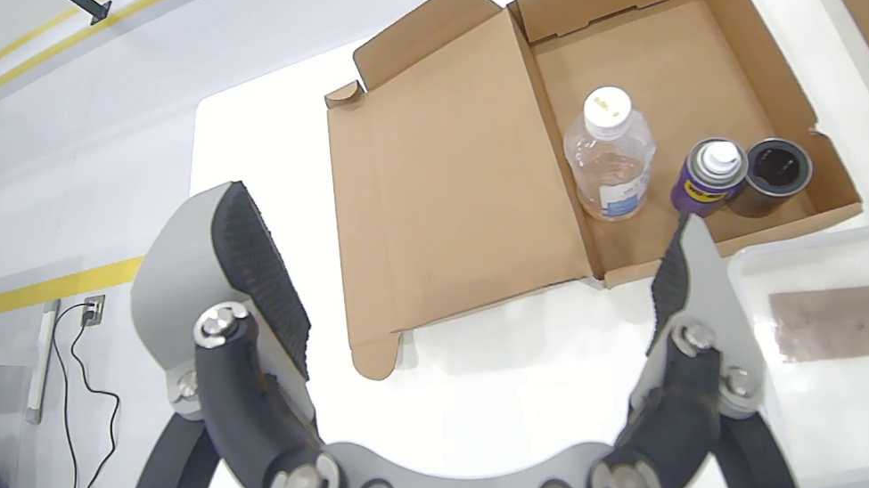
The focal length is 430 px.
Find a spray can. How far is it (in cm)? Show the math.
Location: (715, 166)
Edges: (683, 166), (737, 190)
Span in the image = √((737 − 683)² + (190 − 166)²) = 59 px
True span ≈ 4.4 cm
Depth = focal length × true span / span in the image = 430 × 4.4 / 59 = 32.1 cm
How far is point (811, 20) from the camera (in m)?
0.436
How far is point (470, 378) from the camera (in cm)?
43.0
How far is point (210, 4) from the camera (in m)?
2.077
